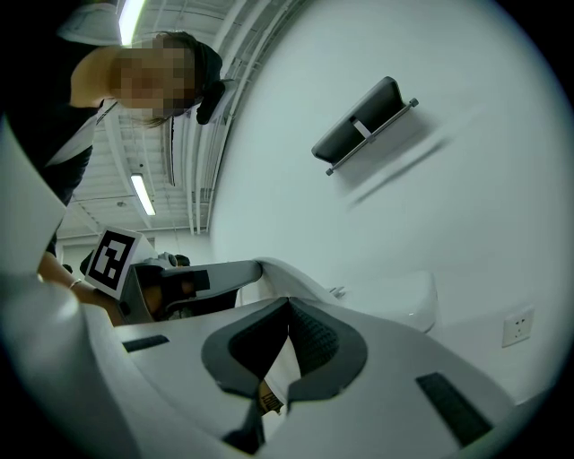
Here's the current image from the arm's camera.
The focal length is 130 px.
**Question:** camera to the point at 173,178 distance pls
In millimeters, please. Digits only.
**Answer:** 1747

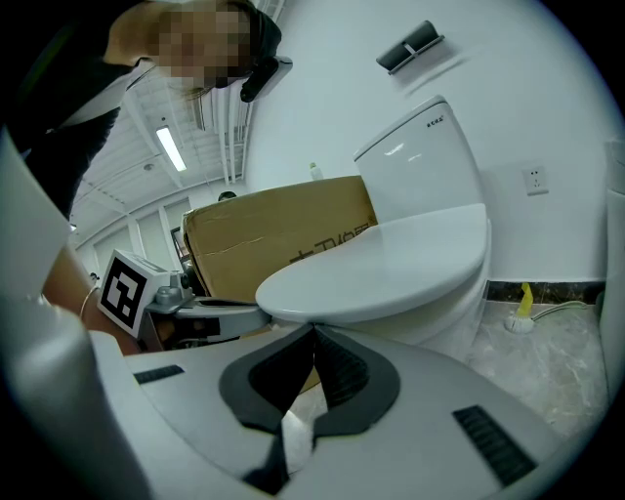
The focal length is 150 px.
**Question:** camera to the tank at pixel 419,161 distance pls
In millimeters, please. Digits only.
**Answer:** 303

